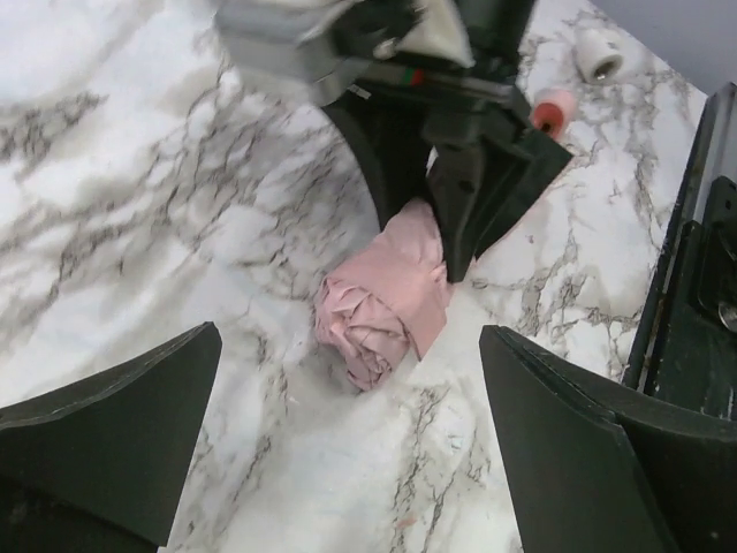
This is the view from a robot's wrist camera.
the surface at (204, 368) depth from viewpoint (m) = 0.135
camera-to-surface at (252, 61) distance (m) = 0.138
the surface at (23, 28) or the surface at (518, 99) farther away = surface at (23, 28)
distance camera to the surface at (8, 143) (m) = 0.238
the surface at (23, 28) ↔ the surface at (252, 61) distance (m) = 0.235
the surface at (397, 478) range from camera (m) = 0.234
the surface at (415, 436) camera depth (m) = 0.247
